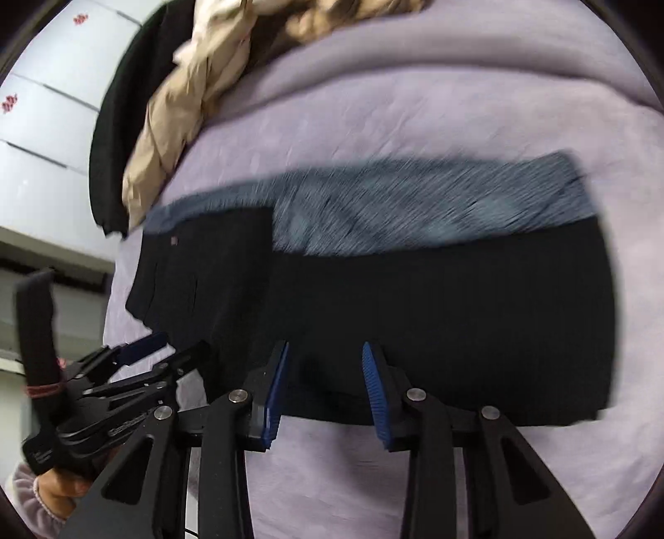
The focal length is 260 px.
What distance separates pixel (296, 139) from pixel (351, 392)?
[A] 4.0 centimeters [B] 7.1 centimeters [C] 22.3 centimeters [D] 12.6 centimeters
C

Measure pixel (237, 150) to pixel (231, 266), straight line.
[A] 15.5 centimeters [B] 7.5 centimeters [C] 3.7 centimeters
A

Is pixel (285, 322) nearer to the camera than pixel (237, 150), or the other way round?
[A] pixel (237, 150) [B] pixel (285, 322)
B

what is distance of pixel (351, 392) to the camera
[A] 26.0 centimeters [B] 8.3 centimeters [C] 14.7 centimeters [D] 4.7 centimeters
C

Distance from camera: which is greater, pixel (157, 114) or pixel (273, 258)?
[A] pixel (273, 258) [B] pixel (157, 114)
B

Depth of pixel (231, 266) from the viewer?
[A] 20.8 centimeters [B] 29.2 centimeters
A

How far does pixel (296, 139) lie from the point of view of this shot?
[A] 21.8 centimeters [B] 83.9 centimeters [C] 34.1 centimeters [D] 53.5 centimeters
A

Q: distance between pixel (285, 322) and pixel (273, 258)?
[A] 2.7 centimeters [B] 1.4 centimeters [C] 5.2 centimeters [D] 0.7 centimeters
C

